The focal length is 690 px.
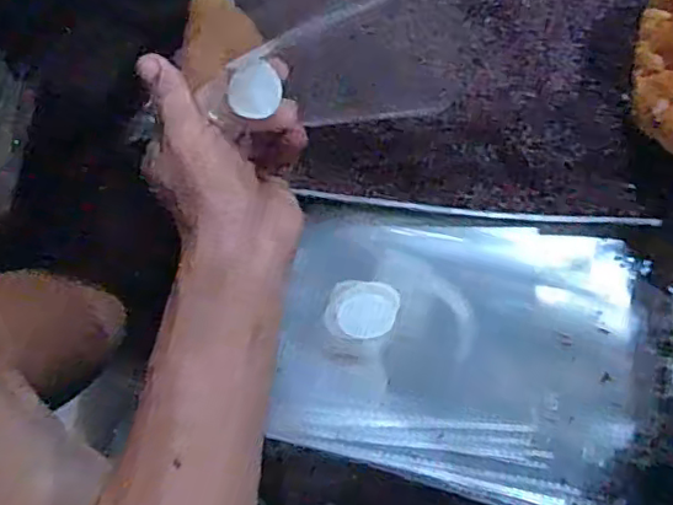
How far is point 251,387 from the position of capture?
0.34 metres

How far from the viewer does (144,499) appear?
30.7 centimetres

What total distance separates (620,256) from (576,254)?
3.1 cm

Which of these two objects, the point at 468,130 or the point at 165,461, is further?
the point at 468,130

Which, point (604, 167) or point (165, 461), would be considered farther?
point (604, 167)

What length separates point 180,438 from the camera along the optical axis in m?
0.32

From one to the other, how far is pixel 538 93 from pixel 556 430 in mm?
237

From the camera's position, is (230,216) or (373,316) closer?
(230,216)

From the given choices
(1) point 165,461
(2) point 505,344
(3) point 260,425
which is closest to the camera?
(1) point 165,461

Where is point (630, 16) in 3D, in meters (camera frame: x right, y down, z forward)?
(0.224, -0.179, 0.487)

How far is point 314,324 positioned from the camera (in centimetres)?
48.4

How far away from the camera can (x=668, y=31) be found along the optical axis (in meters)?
0.45

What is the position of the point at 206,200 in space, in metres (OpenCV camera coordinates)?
(-0.061, -0.026, 0.337)

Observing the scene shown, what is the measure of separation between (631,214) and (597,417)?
0.473ft

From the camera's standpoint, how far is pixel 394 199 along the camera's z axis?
49.5 centimetres

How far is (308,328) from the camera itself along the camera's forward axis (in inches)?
19.03

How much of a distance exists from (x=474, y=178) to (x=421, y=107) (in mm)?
66

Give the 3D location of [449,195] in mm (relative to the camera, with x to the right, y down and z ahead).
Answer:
(85, -42, 499)

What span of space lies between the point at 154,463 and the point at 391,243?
0.23 meters

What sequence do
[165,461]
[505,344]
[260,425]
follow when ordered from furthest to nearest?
1. [505,344]
2. [260,425]
3. [165,461]

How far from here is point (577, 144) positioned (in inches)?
19.48

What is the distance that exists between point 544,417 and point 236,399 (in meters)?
0.22

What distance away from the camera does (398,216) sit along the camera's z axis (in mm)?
492
